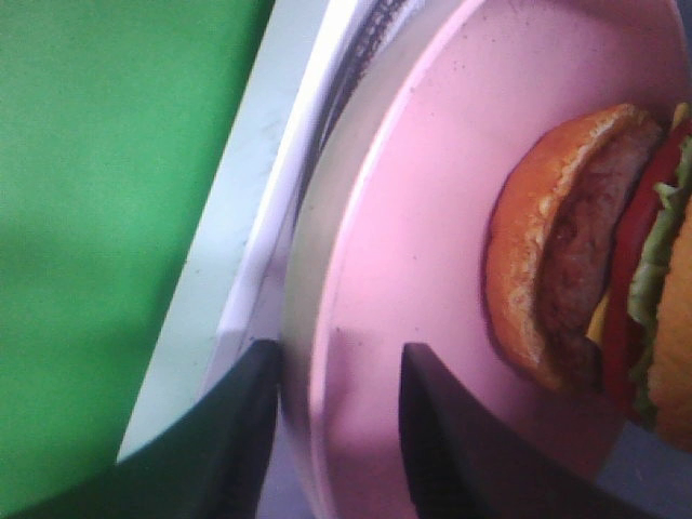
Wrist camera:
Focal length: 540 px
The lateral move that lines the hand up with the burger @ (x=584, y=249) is 6.9 centimetres right.
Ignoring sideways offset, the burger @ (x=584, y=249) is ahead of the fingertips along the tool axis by 4.2 centimetres.
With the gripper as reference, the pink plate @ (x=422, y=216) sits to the right.
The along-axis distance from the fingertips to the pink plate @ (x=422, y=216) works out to 4.9 centimetres.
